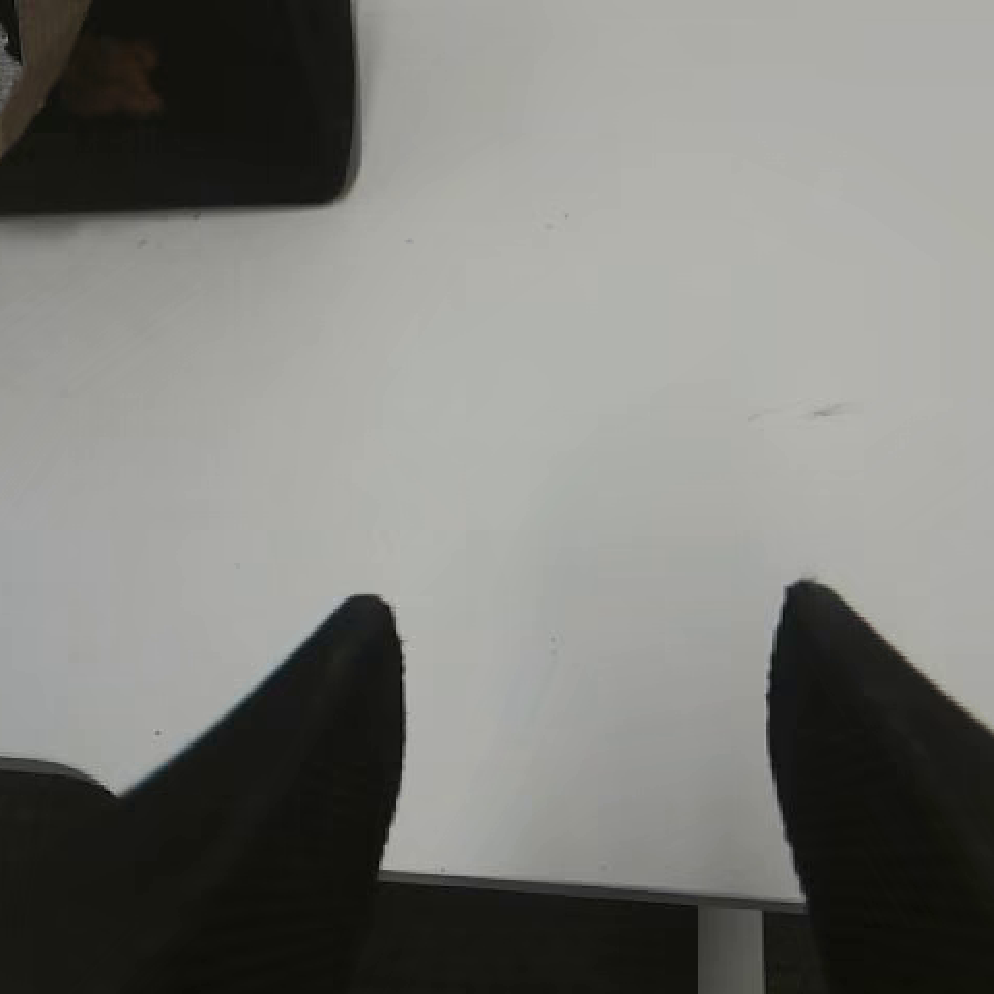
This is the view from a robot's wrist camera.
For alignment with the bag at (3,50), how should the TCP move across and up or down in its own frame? Left: 0.215 metres, up: 0.054 metres.
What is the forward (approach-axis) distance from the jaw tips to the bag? 0.318 metres.
